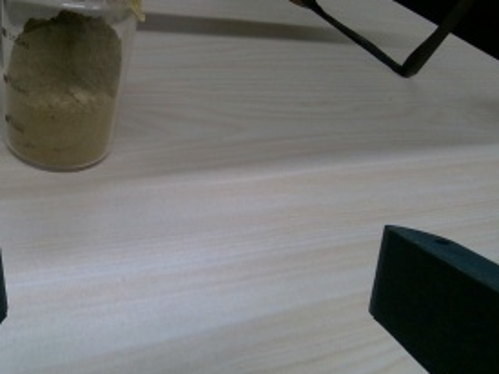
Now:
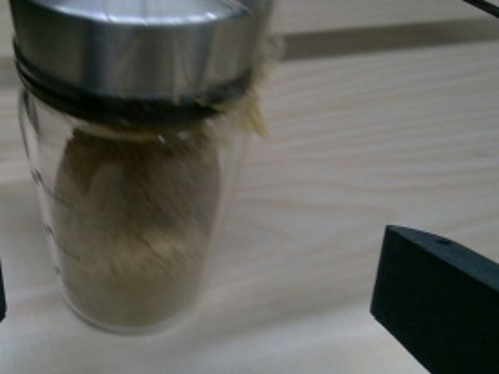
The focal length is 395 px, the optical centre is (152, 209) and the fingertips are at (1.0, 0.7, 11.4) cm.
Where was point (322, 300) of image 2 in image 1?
[187, 166]
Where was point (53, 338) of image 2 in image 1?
[1, 170]
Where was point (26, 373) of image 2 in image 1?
out of view
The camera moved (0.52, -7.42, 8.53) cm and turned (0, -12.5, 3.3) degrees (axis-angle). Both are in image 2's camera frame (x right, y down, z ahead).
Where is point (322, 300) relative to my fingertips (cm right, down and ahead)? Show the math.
In image 1: (187, 166)
Lens distortion: small
Corrected for the turn = (187, 166) rotated by (0, 12.5, -3.3) degrees = (274, 160)
Parallax in y = 160 - 300 = -140 px
Pixels from centre = 160 - 209 = -49 px
Depth = (focal length * move down - pixels from centre * move ahead) / parallax = (395 * (-7.42) - (-49) * 8.53) / (-140) = (-2930.9 - (-417.97)) / (-140) = -2512.93 / (-140) = 17.9 cm
Right of the camera = (x - centre x) * depth / focal length = (322 - 152) * 17.9 / 395 = 7.7 cm
Down from the camera = (y - centre y) * depth / focal length = (300 - 209) * 17.9 / 395 = 4.1 cm
From the fingertips = (right, down, depth) - fingertips = (7.7, 4.1, 17.9) - (1.0, 0.7, 11.4) = (6.7, 3.4, 6.5) cm
Between the fingers? no
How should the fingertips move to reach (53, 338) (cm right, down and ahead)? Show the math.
In image 1: (1, 170)
Lens distortion: small
Corrected for the turn = (1, 170) rotated by (0, 12.5, -3.3) degrees = (92, 178)
Parallax in y = 178 - 338 = -160 px
Pixels from centre = 178 - 209 = -31 px
Depth = (focal length * move down - pixels from centre * move ahead) / parallax = (395 * (-7.42) - (-31) * 8.53) / (-160) = (-2930.9 - (-264.43)) / (-160) = -2666.47 / (-160) = 16.7 cm
Right of the camera = (x - centre x) * depth / focal length = (53 - 152) * 16.7 / 395 = -4.2 cm
Down from the camera = (y - centre y) * depth / focal length = (338 - 209) * 16.7 / 395 = 5.5 cm
From the fingertips = (right, down, depth) - fingertips = (-4.2, 5.5, 16.7) - (1.0, 0.7, 11.4) = (-5.2, 4.8, 5.3) cm
Between the fingers? no
